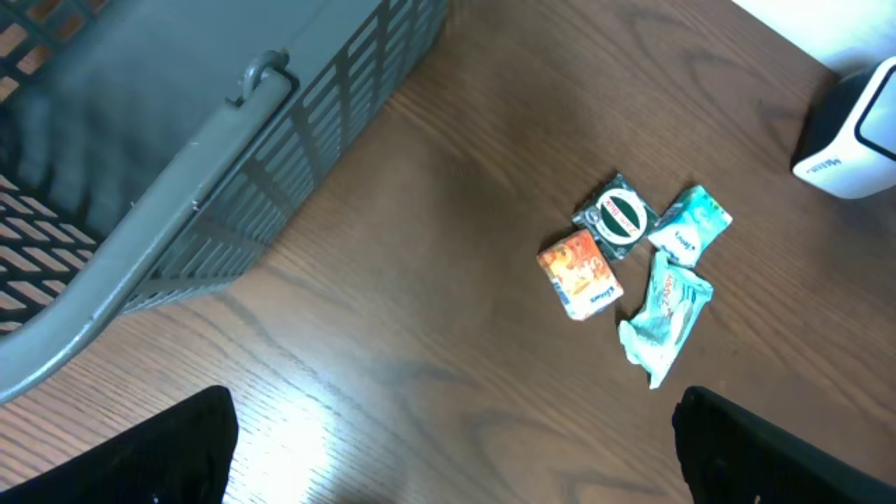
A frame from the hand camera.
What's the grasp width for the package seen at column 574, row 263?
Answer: ~5.4 centimetres
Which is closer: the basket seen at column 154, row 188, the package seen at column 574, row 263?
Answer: the basket
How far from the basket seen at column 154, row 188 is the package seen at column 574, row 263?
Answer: ~35.6 centimetres
